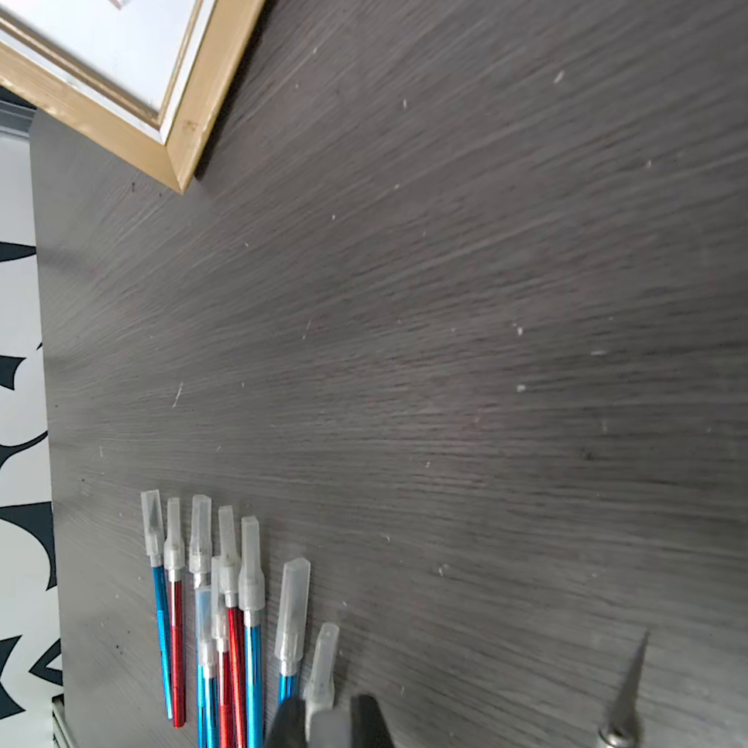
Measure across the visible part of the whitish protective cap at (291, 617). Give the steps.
True size ~ 4.9 cm
Opposite edges: (286, 674), (297, 558)
Size in the image = sqrt((297 - 286)**2 + (674 - 558)**2) = 117 px
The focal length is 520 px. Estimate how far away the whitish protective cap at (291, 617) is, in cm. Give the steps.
Distance from the camera = focal length * true size / size in the image = 520 * 4.9 / 117 = 21.8 cm
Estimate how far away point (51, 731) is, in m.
0.686
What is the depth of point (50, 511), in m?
0.690
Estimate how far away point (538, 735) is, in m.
0.144
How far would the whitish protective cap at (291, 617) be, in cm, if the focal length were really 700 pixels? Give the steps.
Distance from the camera = focal length * true size / size in the image = 700 * 4.9 / 117 = 29.3 cm
